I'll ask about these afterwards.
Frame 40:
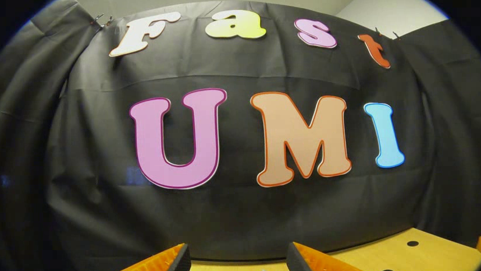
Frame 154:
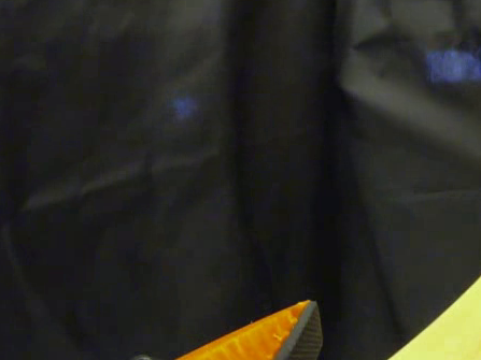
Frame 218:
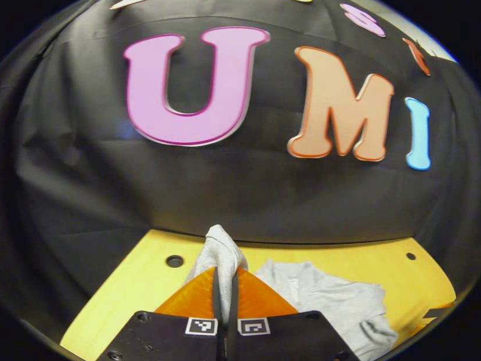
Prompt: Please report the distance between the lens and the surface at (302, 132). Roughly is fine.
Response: approximately 39 centimeters

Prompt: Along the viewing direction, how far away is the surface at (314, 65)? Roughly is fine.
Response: approximately 33 centimeters

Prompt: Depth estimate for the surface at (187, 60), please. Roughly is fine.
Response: approximately 31 centimeters

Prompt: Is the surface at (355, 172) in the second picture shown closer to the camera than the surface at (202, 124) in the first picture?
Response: no

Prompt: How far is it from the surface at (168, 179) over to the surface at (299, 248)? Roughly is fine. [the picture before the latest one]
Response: approximately 28 centimeters

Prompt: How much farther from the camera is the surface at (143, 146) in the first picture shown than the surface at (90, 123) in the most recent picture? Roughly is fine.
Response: 19 centimeters

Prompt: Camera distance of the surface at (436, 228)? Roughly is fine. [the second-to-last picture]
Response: approximately 62 centimeters

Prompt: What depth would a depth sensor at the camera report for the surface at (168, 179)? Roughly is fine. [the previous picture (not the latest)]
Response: approximately 47 centimeters

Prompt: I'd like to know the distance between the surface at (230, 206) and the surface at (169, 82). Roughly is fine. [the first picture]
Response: approximately 49 centimeters

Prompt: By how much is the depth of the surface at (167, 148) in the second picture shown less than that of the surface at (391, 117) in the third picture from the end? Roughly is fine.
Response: 9 centimeters

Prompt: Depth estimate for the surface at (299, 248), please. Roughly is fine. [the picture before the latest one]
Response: approximately 61 centimeters

